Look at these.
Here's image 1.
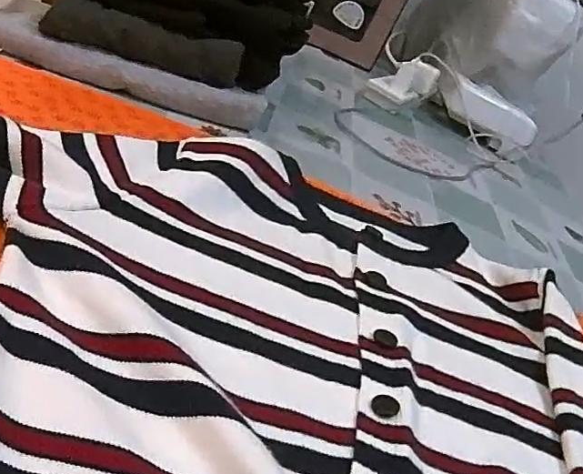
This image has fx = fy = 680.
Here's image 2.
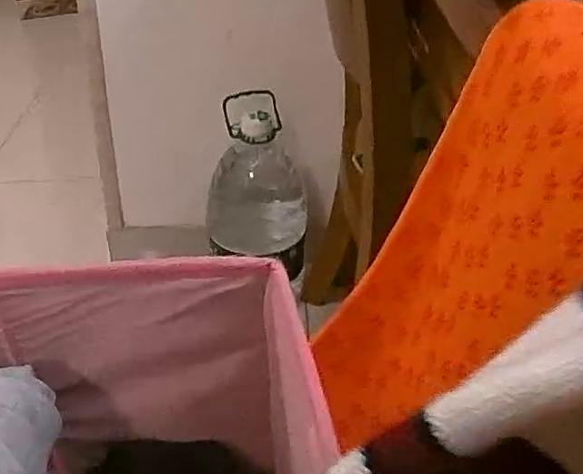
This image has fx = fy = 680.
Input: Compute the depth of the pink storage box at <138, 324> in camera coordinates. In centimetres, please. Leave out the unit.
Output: 30.0
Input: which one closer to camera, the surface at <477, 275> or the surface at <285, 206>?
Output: surface at <477, 275>
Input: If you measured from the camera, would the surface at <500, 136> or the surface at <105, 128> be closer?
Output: surface at <500, 136>
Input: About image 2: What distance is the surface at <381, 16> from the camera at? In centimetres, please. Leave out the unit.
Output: 53.1
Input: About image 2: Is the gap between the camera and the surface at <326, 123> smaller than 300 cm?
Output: yes
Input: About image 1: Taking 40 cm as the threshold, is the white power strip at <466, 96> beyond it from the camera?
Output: yes
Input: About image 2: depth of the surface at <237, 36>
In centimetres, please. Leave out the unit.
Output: 105.3
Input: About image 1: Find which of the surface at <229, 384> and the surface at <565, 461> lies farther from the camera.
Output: surface at <565, 461>
